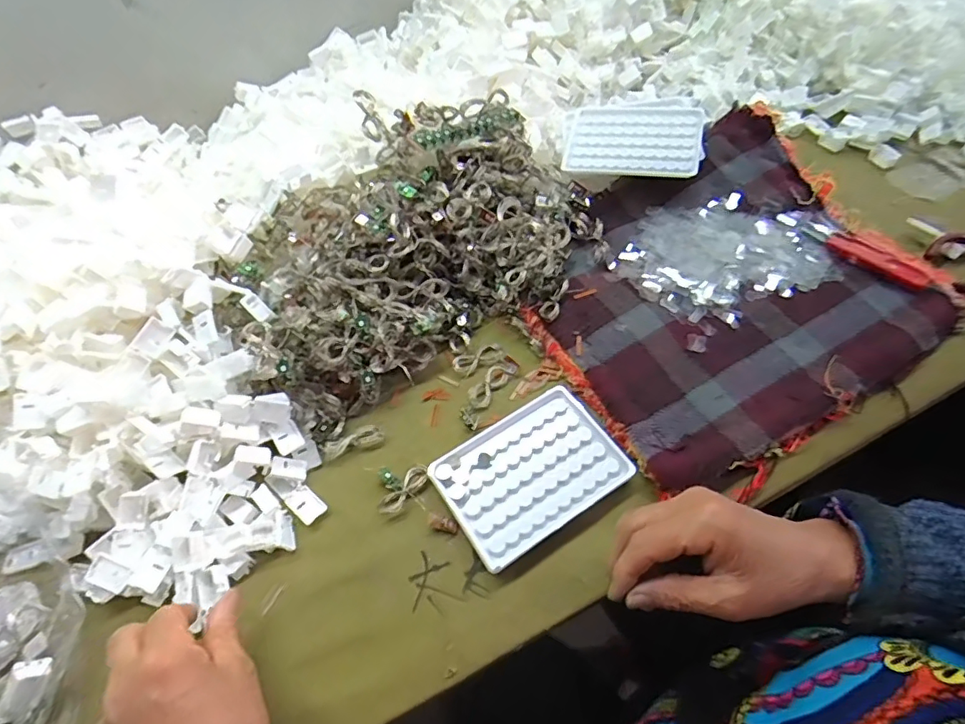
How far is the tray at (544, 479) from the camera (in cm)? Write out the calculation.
Edge pixels: (459, 526), (603, 428)
True size ≈ 13.5 cm
Apparent size = sqrt((603 - 459)^2 + (526 - 428)^2) = 174 px
Focal length ≈ 540 px
Depth = focal length * true size / apparent size = 540 * 13.5 / 174 = 41.9 cm
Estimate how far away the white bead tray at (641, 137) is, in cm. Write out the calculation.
Edge pixels: (563, 138), (703, 144)
True size ≈ 14.4 cm
Apparent size = sqrt((703 - 563)^2 + (144 - 138)^2) = 140 px
Depth = focal length * true size / apparent size = 540 * 14.4 / 140 = 55.5 cm
